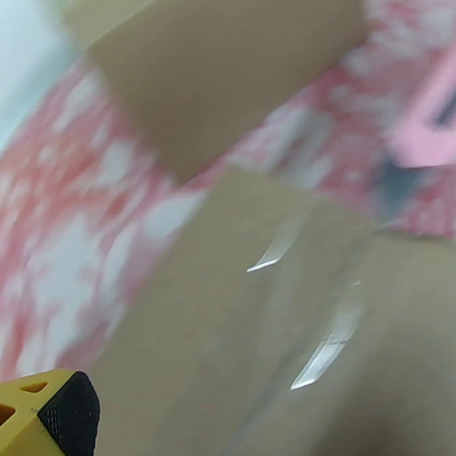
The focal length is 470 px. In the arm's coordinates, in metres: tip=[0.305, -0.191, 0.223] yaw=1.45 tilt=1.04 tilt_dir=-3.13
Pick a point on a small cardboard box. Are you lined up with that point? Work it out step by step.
Small cardboard box: at (304, 366)
Spot straight below the gripper: (309, 402)
Gap right in the image ≈ -0.001 m
Gap up in the image ≈ 0.013 m
Image right, in the arm's axes = (cos(yaw), sin(yaw)) = (cos(1.45), sin(1.45)) = (0.121, 0.993)
Image up, in the arm's axes = (-sin(yaw), cos(yaw)) = (-0.993, 0.121)
Move = gap right × image right + gap up × image up = -0.001 × (0.121, 0.993) + 0.013 × (-0.993, 0.121) = (-0.013, 0.001) m
New position = tip + move = (0.305, -0.191) + (-0.013, 0.001) = (0.292, -0.190) m
Distance to move = √((-0.013)² + 0.001²) = 0.013 m
Lined up (within 0.02 m)? 0.013 < 0.02, so yes
